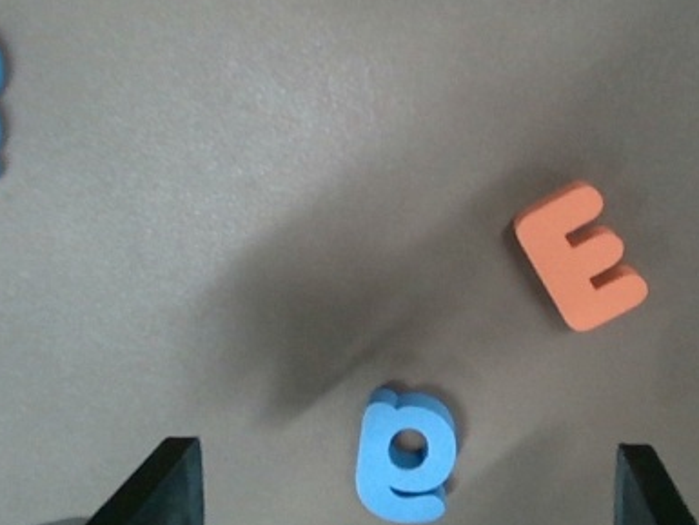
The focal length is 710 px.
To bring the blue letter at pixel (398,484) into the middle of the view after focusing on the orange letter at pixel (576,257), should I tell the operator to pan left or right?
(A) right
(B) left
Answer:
B
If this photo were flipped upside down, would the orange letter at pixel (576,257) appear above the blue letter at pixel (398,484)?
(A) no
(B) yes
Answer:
A
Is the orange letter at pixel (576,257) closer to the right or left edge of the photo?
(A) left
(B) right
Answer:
B
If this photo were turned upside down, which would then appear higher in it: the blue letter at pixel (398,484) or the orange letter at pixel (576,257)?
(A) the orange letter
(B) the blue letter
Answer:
B
